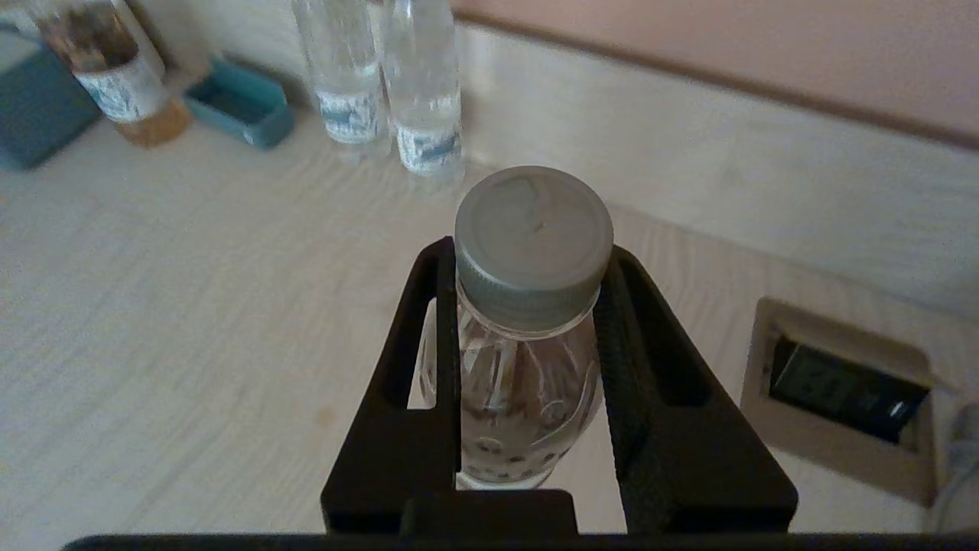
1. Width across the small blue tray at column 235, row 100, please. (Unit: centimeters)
about 7.2 cm
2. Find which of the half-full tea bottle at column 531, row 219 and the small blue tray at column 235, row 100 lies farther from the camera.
the small blue tray
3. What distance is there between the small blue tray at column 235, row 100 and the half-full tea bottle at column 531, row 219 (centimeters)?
about 56.7 cm
